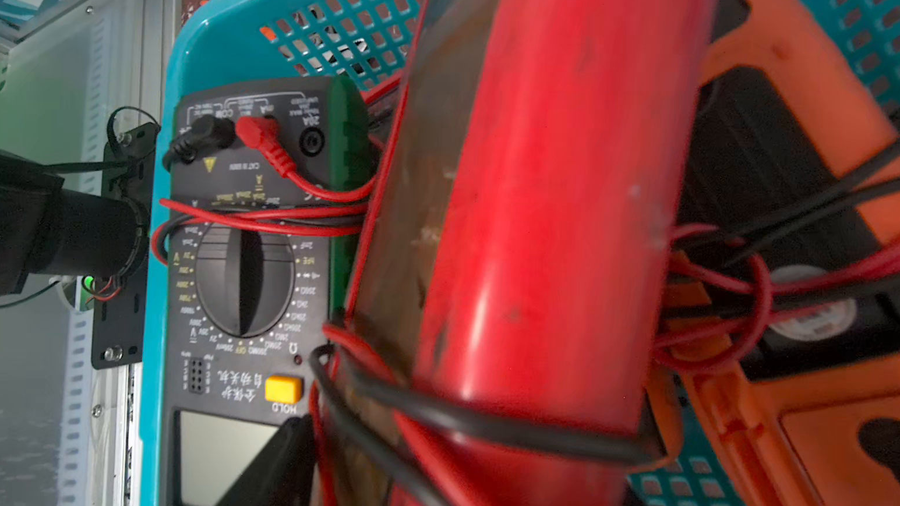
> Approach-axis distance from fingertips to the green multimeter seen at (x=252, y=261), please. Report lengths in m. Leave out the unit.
0.056
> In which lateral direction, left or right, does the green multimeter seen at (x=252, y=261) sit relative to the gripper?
left
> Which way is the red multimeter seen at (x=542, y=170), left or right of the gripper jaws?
right
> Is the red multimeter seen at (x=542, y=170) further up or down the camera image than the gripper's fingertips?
up
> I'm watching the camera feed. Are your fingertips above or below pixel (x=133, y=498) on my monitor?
above
